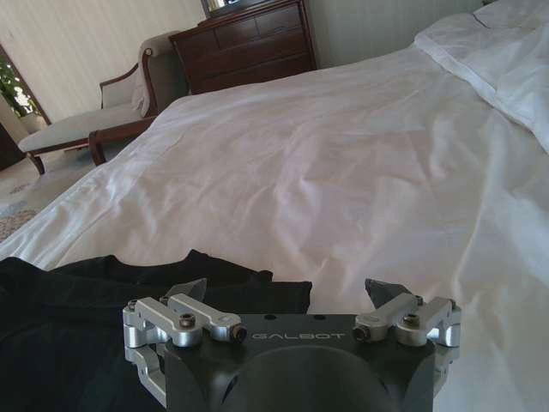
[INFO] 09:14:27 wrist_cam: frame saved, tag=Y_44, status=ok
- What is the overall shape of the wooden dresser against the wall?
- Rectangular, like a box
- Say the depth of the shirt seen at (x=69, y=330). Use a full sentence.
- Along the camera's viewing axis, the shirt seen at (x=69, y=330) is 431 mm out.
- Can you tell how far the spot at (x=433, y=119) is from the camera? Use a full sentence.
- Seen from the camera, the spot at (x=433, y=119) lies at a depth of 684 mm.
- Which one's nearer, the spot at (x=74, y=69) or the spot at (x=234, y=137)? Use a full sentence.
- Comparing the spot at (x=74, y=69) with the spot at (x=234, y=137), the nearer to the camera is the spot at (x=234, y=137).
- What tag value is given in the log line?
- Y_44
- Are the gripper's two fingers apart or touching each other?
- The two fingers are apart, with the gripper open.
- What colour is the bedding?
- The bedding is white.
